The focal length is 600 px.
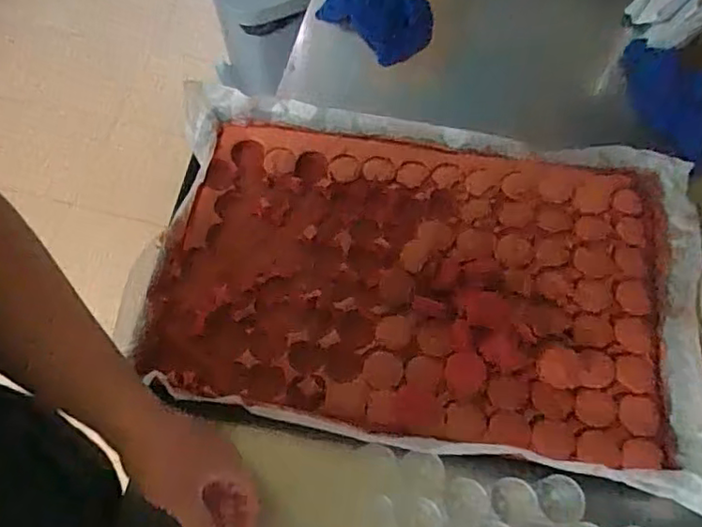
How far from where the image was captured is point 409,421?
25.10 inches

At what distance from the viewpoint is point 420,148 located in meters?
0.777

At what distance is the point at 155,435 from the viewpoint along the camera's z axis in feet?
1.463

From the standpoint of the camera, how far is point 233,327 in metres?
0.693

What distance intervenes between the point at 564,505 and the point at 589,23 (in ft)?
2.909

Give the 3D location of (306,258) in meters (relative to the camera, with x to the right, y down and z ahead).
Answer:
(-0.057, -0.007, 0.727)

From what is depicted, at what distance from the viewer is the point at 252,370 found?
0.670m

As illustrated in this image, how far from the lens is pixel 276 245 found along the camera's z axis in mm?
734

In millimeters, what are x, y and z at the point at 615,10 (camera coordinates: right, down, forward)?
(469, -454, 1096)

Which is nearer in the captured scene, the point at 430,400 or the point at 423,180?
the point at 430,400

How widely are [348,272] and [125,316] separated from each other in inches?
10.34

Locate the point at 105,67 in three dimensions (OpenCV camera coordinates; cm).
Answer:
(-84.7, -67.5, 198.2)

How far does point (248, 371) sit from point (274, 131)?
1.060 ft

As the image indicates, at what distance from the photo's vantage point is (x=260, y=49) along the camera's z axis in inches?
62.92

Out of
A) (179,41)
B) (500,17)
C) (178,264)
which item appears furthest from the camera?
(179,41)

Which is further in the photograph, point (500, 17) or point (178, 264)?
point (500, 17)

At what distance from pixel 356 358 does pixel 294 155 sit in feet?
0.912

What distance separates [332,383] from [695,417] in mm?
372

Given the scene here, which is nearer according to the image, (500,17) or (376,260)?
(376,260)

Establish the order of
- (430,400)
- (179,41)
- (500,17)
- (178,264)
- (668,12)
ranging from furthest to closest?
1. (179,41)
2. (500,17)
3. (668,12)
4. (178,264)
5. (430,400)

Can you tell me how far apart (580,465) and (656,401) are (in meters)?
0.125

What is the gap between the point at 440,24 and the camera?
4.069 ft

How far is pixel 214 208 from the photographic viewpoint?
0.754 meters
